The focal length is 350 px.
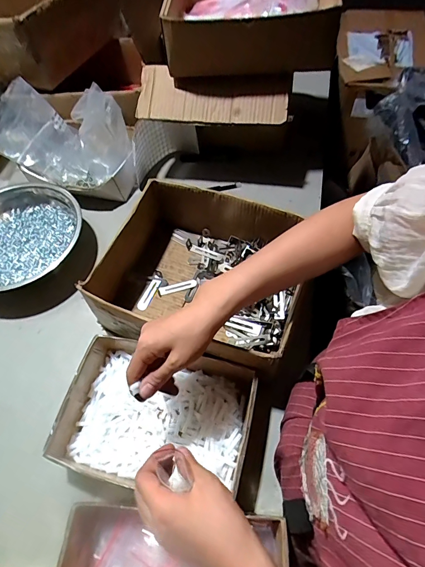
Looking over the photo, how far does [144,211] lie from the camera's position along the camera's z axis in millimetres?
631

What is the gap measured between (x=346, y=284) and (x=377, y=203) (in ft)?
2.316

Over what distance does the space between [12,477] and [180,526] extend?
34.4 cm

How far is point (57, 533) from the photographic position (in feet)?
1.531

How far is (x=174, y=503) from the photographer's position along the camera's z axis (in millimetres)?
322

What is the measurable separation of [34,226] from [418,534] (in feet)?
2.444

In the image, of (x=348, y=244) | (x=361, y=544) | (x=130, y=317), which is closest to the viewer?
(x=361, y=544)

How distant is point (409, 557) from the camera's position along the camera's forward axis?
20.0cm

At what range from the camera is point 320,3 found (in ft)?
2.012

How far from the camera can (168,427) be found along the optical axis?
0.507 meters

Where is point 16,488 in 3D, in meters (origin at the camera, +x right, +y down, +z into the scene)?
(-0.286, 0.298, 0.509)

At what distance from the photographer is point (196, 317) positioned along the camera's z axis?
0.383m

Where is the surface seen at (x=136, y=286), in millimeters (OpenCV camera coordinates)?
(-138, 5, 633)

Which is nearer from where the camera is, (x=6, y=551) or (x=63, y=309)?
(x=6, y=551)

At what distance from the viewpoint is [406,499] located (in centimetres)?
20.6

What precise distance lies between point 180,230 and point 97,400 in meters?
0.346

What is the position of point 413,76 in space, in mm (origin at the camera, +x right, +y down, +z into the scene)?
(557, -574, 968)

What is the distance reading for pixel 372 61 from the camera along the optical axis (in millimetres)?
1211

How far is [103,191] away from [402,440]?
0.664 metres

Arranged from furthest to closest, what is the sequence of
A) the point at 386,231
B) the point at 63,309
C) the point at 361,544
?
1. the point at 63,309
2. the point at 386,231
3. the point at 361,544

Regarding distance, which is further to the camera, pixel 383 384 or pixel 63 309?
pixel 63 309

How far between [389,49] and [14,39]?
1.240m
